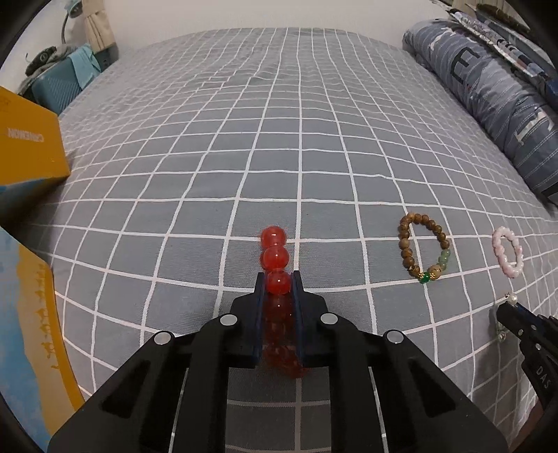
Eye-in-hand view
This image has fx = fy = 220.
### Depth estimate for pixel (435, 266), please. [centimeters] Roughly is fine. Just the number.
13

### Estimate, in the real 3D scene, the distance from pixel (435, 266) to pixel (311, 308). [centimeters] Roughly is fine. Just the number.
12

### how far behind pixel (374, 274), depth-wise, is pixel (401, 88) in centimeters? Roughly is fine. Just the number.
26

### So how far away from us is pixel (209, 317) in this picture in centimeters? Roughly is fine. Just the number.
12

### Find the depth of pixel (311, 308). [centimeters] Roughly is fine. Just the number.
8

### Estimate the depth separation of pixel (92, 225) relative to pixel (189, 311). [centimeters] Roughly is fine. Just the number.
3

